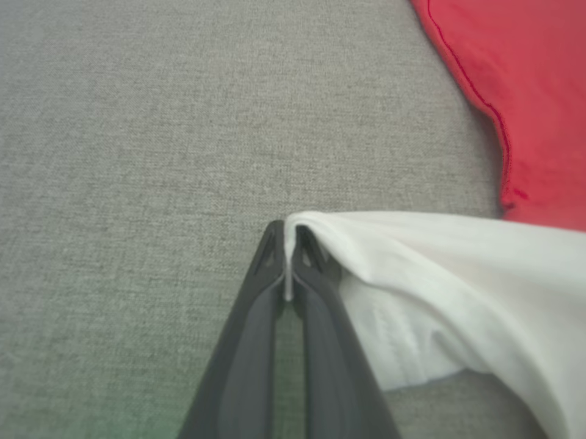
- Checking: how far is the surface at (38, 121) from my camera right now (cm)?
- 12.7 centimetres
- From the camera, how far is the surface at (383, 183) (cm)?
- 12.1 centimetres
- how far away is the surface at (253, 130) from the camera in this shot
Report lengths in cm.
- 13.0 centimetres
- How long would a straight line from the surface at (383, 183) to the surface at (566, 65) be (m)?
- 0.150 metres
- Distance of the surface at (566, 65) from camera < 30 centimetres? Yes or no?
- yes
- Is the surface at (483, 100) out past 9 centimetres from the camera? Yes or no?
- yes
